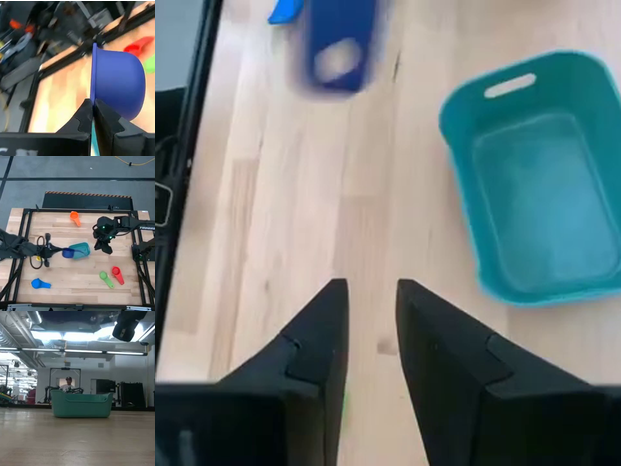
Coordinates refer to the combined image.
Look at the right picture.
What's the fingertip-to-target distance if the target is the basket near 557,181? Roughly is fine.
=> About 25 cm straight-line.
